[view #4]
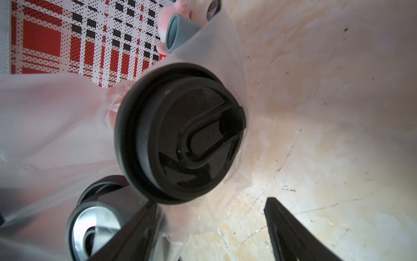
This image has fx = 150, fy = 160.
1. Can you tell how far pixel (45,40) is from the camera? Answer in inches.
About 16.5 inches.
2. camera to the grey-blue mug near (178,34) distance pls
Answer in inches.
About 12.0 inches.
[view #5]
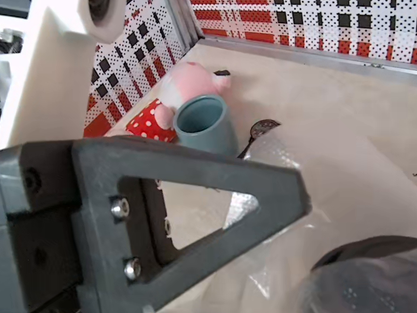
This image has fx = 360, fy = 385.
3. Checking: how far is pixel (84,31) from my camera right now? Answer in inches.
About 5.4 inches.
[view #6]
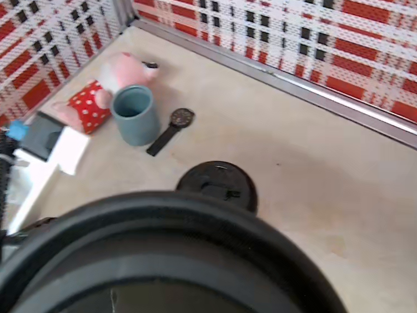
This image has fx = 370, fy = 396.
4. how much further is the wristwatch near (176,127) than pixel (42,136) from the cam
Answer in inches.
About 16.4 inches.
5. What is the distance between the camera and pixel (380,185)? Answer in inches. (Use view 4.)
About 4.8 inches.
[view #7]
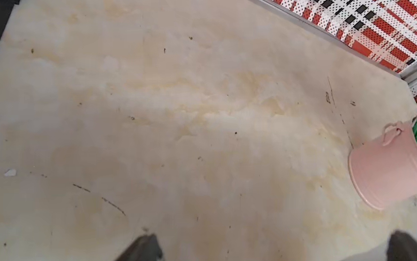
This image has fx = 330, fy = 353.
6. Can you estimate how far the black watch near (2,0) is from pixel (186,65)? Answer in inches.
About 7.1 inches.
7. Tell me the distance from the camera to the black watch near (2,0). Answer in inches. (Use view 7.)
About 12.5 inches.
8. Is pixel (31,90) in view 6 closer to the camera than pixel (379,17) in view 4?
No.
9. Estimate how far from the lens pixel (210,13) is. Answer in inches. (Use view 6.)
About 30.9 inches.
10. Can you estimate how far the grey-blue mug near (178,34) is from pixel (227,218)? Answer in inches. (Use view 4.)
About 13.6 inches.
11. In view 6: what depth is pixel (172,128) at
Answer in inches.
About 26.8 inches.
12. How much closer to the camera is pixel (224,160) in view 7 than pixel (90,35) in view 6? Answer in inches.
19.3 inches.
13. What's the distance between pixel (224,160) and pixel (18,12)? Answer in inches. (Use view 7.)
About 9.4 inches.
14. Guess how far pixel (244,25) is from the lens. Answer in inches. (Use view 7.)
About 19.7 inches.
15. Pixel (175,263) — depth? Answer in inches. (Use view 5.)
About 5.1 inches.
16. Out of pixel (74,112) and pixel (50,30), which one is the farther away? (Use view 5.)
Pixel (74,112).
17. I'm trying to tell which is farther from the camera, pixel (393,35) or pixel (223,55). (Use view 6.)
Pixel (223,55).
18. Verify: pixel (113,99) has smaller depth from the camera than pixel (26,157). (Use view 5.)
No.
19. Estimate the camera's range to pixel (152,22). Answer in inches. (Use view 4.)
About 22.2 inches.
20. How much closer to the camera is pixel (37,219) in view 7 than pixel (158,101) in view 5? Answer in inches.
10.9 inches.
